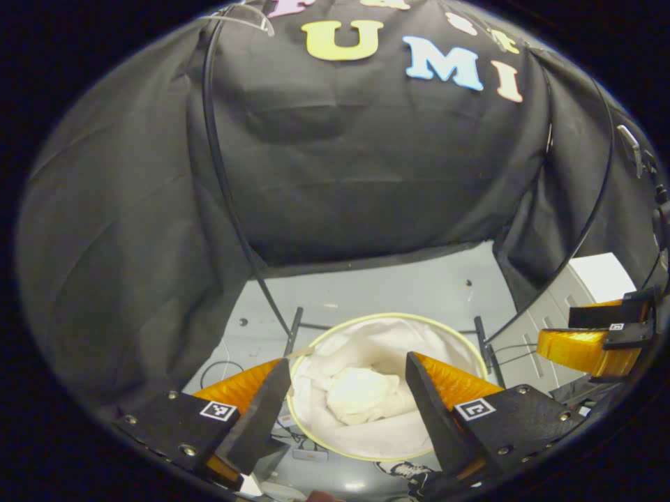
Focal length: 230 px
Prompt: Locate a grey floor with one point.
Response: (388,289)

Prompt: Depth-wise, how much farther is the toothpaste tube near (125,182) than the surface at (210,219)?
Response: No toothpaste tube in this image

